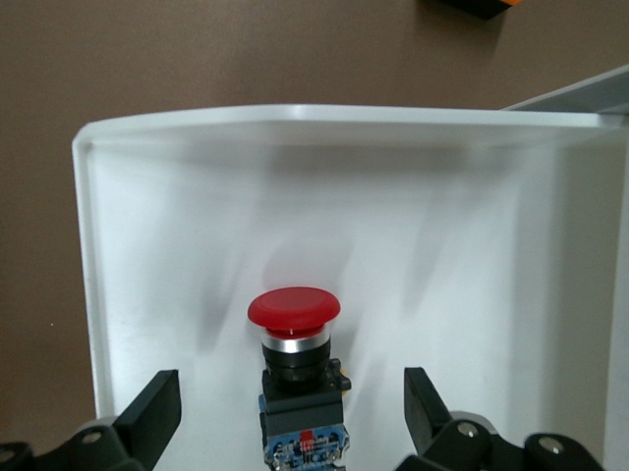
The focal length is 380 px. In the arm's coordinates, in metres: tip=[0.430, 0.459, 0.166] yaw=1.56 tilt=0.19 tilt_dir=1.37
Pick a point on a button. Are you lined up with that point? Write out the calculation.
Button: at (296, 378)
Where the gripper would land: (291, 375)
Offset right in the picture ≈ 0.001 m
Offset up in the picture ≈ 0.001 m
Picture right, in the arm's axes = (cos(yaw), sin(yaw)) = (cos(1.56), sin(1.56)) = (0.011, 1.000)
Picture up, in the arm's axes = (-sin(yaw), cos(yaw)) = (-1.000, 0.011)
Move = offset right * picture right + offset up * picture up = 0.001 * (0.011, 1.000) + 0.001 * (-1.000, 0.011) = (-0.001, 0.001) m
Target = tip + move = (0.430, 0.459) + (-0.001, 0.001) = (0.429, 0.460) m
Length of the move = sqrt((-0.001)^2 + 0.001^2) = 0.001 m
Lined up (within 0.02 m)? 0.001 < 0.02, so yes
